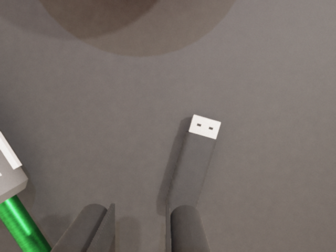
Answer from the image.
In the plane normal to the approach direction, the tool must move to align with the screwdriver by 5.6 cm to the left and 0.8 cm up.
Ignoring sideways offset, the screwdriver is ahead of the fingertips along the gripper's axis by 0.5 cm.
